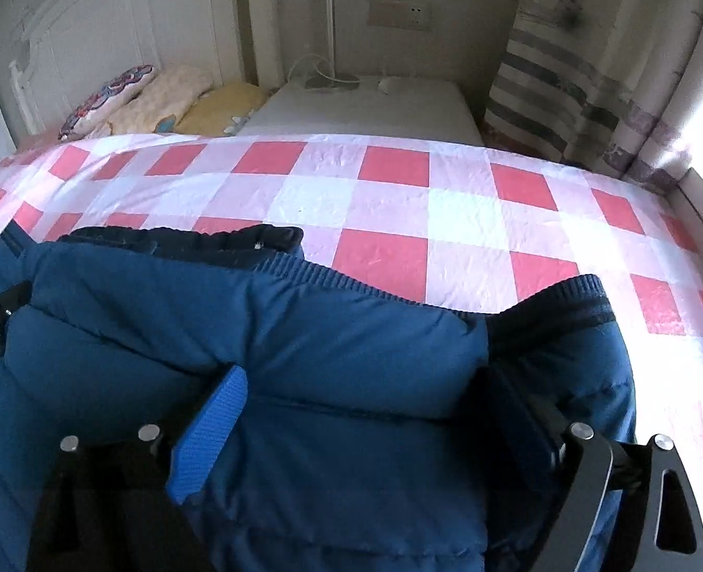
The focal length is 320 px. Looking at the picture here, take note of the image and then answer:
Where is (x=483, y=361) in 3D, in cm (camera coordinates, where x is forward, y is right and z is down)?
(11.6, 5.1, 3.0)

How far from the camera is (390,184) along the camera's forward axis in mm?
246

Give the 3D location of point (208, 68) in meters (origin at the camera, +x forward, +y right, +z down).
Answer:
(0.783, -0.469, -0.688)

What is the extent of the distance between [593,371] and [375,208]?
17.8cm

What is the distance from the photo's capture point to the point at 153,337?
11.6 centimetres

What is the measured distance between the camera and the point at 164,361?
11.6 cm

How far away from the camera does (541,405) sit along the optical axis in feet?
0.258

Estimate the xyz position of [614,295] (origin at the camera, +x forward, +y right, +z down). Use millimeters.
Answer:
(180, 195, 8)

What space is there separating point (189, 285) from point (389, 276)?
11.5 centimetres

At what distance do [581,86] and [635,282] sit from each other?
477 millimetres

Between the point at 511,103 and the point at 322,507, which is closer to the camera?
the point at 322,507

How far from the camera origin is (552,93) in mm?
470

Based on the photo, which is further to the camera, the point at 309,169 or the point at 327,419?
the point at 309,169

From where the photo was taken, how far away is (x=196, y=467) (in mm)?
73

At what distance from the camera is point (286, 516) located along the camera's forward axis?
0.089 meters

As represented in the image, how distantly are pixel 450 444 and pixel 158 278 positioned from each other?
138 mm

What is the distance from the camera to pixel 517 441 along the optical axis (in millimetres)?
80

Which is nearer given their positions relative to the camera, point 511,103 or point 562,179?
point 562,179

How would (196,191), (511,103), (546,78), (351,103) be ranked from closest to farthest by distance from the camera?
(196,191) < (546,78) < (511,103) < (351,103)

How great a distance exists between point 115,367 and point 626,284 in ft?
1.086

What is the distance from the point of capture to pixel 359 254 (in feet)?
0.669

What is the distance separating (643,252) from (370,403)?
0.941ft

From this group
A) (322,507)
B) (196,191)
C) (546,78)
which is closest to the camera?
(322,507)
